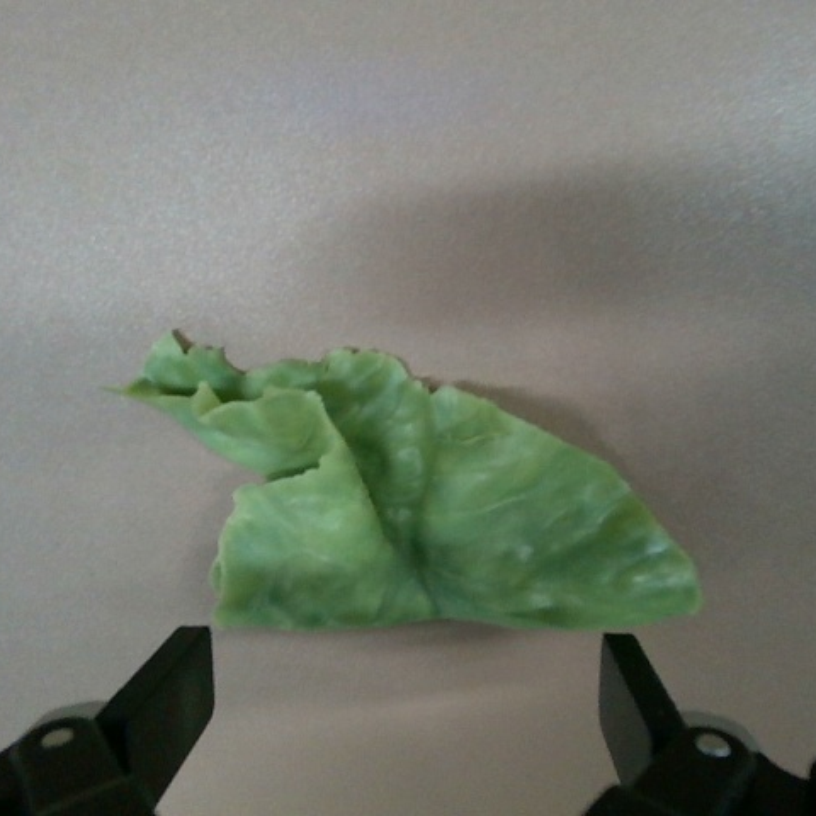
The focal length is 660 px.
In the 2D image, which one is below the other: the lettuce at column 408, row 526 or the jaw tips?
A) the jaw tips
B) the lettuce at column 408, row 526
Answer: A)
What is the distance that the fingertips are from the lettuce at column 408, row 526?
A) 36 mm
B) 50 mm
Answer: A)
